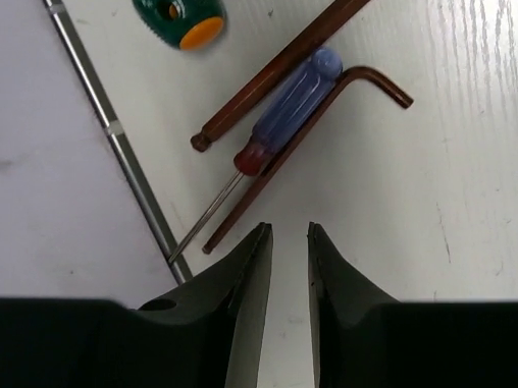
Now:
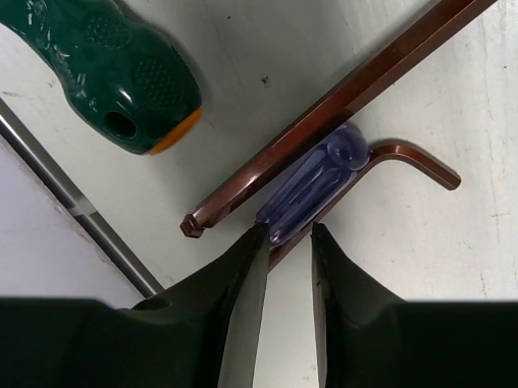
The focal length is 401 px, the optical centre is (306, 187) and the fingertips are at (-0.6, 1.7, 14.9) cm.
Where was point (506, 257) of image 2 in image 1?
[457, 185]
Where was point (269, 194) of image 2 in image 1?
[265, 106]
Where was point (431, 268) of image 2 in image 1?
[395, 194]
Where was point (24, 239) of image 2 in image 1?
[59, 156]
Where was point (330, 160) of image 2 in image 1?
[311, 67]
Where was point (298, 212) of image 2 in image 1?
[286, 122]
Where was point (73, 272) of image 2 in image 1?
[92, 192]
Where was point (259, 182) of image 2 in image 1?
[258, 95]
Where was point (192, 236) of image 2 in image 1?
[199, 149]
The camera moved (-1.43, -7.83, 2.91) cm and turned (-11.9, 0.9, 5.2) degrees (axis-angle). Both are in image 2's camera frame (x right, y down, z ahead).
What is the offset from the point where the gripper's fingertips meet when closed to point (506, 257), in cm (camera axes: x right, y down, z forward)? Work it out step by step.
Same point in image 1: (457, 185)
Lens distortion: small
Corrected for the turn = (457, 185) rotated by (11.9, -0.9, -5.2) degrees = (449, 87)
Shift in y = 87 - 257 = -170 px
Pixels from centre = 87 - 187 = -100 px
Depth = (focal length × move down - pixels from centre × move ahead) / shift = (401 × (-7.83) - (-100) × 2.91) / (-170) = (-3139.83 - (-291)) / (-170) = -2848.83 / (-170) = 16.8 cm
Right of the camera = (x - centre x) × depth / focal length = (506 - 306) × 16.8 / 401 = 8.4 cm
Down from the camera = (y - centre y) × depth / focal length = (257 - 187) × 16.8 / 401 = 2.9 cm
From the fingertips = (right, down, depth) - fingertips = (8.4, 2.9, 16.8) - (-0.6, 1.7, 14.9) = (9.0, 1.2, 1.9) cm
Between the fingers? no
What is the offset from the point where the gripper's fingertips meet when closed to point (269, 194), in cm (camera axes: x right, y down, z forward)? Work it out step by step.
Same point in image 1: (265, 106)
Lens distortion: small
Corrected for the turn = (265, 106) rotated by (11.9, -0.9, -5.2) degrees = (244, 19)
Shift in y = 19 - 194 = -175 px
Pixels from centre = 19 - 187 = -168 px
Depth = (focal length × move down - pixels from centre × move ahead) / shift = (401 × (-7.83) - (-168) × 2.91) / (-175) = (-3139.83 - (-488.88)) / (-175) = -2650.95 / (-175) = 15.1 cm
Right of the camera = (x - centre x) × depth / focal length = (269 - 306) × 15.1 / 401 = -1.4 cm
Down from the camera = (y - centre y) × depth / focal length = (194 - 187) × 15.1 / 401 = 0.3 cm
From the fingertips = (right, down, depth) - fingertips = (-1.4, 0.3, 15.1) - (-0.6, 1.7, 14.9) = (-0.8, -1.4, 0.2) cm
Between the fingers? maybe
